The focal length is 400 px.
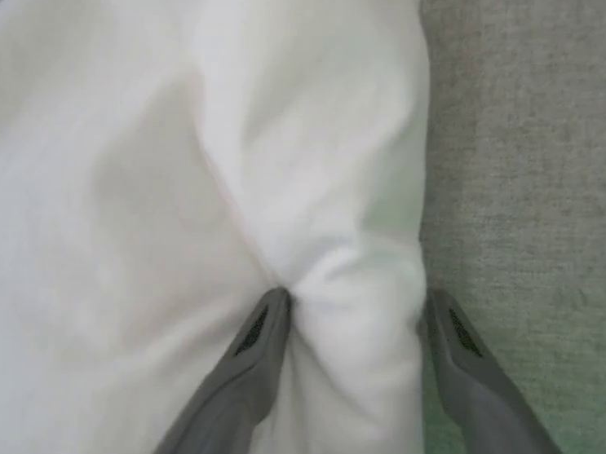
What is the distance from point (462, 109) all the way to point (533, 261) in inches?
1.69

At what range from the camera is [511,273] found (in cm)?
9.2

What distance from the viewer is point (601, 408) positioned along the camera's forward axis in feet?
0.264

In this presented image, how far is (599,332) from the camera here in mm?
83

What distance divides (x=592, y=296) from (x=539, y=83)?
54 millimetres

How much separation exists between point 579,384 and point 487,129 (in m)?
0.066

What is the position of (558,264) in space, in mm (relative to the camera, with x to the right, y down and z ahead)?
(60, 9, 88)

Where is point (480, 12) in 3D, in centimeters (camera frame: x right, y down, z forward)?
(4.7, -5.7, 10.4)

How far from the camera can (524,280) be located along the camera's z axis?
90mm

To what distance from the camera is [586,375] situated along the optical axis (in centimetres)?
8.3

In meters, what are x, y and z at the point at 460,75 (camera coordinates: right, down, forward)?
(0.041, -0.040, 0.104)

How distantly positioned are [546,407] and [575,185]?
5.3 centimetres

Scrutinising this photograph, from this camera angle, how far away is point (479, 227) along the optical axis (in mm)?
96

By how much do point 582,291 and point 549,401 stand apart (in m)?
0.027

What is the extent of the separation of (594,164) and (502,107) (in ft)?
0.085

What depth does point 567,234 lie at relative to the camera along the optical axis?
8.7 centimetres

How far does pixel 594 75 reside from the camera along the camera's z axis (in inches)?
3.57

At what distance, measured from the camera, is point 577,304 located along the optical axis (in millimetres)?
86
